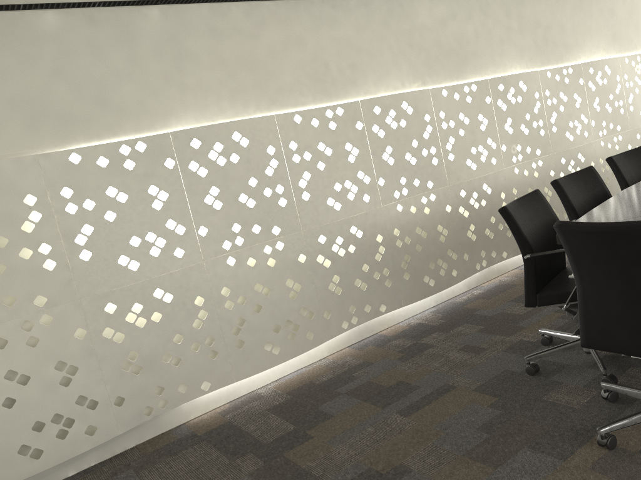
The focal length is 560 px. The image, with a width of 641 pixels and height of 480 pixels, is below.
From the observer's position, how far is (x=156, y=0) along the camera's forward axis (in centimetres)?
267

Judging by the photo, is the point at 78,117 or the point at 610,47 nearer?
the point at 78,117

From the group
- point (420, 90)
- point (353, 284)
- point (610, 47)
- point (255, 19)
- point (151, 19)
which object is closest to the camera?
point (151, 19)

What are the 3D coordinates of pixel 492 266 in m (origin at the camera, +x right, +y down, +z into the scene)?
(1.26, 0.19, 4.05)

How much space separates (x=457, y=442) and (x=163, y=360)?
4.75ft

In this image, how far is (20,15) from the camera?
2.39 meters

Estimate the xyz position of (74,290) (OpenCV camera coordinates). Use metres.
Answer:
(-1.08, 0.22, 2.44)

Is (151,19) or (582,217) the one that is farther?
(151,19)

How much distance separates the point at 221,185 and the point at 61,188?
2.45 feet

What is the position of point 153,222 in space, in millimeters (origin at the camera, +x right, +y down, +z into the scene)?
(-790, -84, 2629)

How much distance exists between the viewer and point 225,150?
9.26 ft

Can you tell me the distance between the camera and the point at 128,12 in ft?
8.64

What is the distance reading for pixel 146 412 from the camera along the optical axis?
267 centimetres

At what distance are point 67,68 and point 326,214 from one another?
148cm

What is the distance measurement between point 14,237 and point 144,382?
2.86 feet

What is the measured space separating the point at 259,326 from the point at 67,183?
1.17 metres

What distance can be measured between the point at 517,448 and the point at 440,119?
233cm

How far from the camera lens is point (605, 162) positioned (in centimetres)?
477

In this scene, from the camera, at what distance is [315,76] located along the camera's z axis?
3.21 meters

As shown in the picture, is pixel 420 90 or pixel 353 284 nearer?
pixel 353 284

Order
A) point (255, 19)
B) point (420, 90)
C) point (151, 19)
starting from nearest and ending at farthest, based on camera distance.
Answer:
point (151, 19) → point (255, 19) → point (420, 90)

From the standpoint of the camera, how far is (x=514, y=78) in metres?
4.07

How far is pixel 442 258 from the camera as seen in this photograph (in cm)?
367
